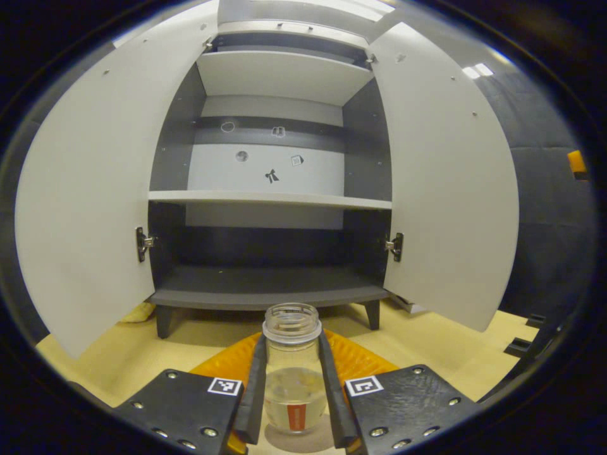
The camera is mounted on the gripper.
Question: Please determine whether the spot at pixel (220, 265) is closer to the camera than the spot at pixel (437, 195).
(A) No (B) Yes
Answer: (A) No

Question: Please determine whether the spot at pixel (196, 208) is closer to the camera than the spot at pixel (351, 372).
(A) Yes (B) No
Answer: (B) No

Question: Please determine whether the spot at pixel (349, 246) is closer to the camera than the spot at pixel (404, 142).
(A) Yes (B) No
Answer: (B) No

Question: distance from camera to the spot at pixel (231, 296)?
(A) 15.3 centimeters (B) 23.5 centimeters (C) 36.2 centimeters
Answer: (C) 36.2 centimeters

